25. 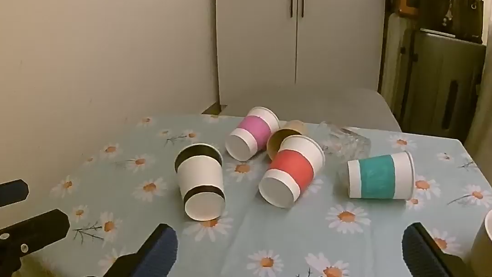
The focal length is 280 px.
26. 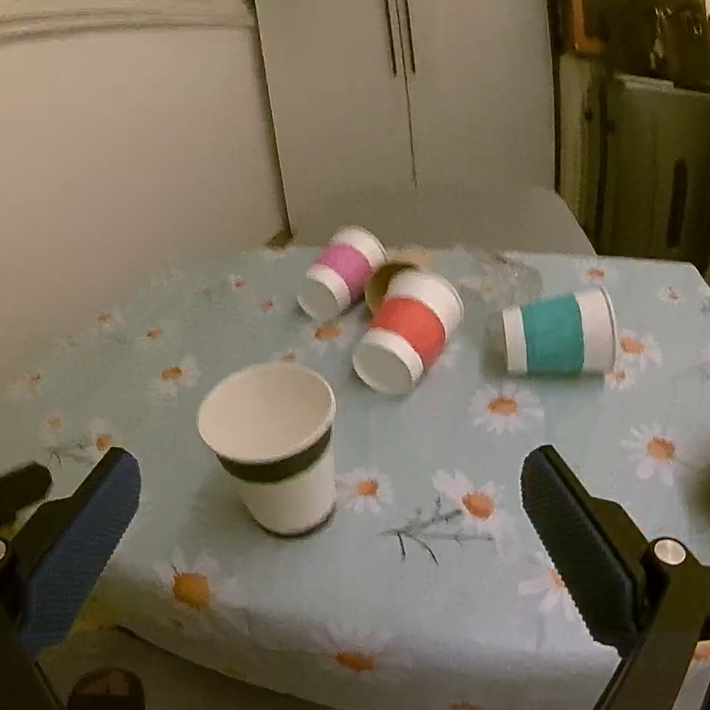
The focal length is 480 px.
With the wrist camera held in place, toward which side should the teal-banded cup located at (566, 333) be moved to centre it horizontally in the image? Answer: left
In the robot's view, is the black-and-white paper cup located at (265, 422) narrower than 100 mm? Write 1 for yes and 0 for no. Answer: 1
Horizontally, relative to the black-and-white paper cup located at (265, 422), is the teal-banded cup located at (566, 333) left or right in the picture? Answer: right
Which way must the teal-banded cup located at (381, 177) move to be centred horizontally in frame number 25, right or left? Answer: left
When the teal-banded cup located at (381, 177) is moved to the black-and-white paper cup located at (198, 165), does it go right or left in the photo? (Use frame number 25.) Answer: left
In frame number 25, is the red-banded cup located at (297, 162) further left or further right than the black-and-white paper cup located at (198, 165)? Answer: right
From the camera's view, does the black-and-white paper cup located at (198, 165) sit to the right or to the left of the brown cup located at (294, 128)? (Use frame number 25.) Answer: left
